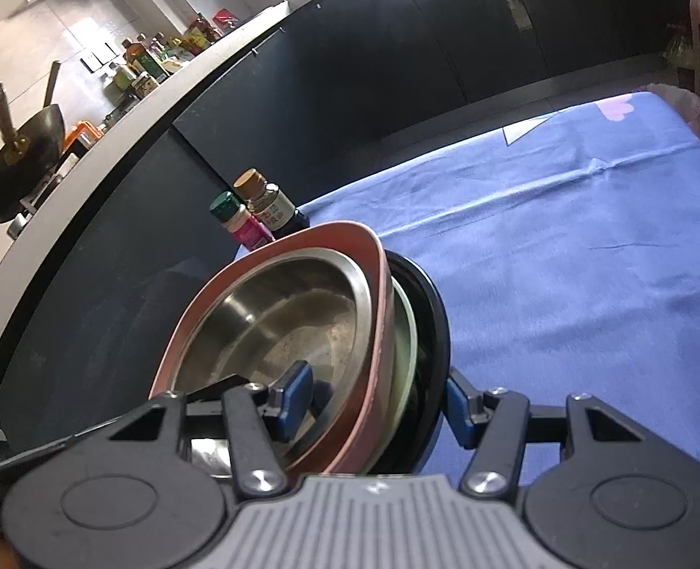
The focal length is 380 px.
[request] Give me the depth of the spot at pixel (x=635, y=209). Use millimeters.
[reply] 230 mm
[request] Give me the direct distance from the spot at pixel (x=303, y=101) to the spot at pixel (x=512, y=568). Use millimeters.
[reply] 1171 mm
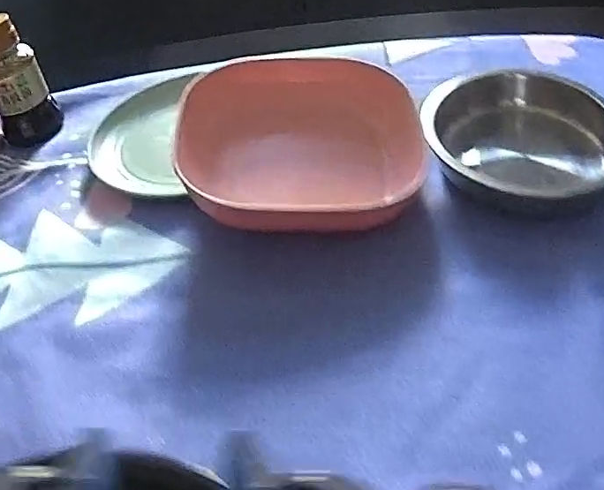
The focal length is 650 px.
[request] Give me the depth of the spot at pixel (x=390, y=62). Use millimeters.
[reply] 475 mm
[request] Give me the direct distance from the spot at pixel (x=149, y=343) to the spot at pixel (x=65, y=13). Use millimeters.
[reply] 955 mm
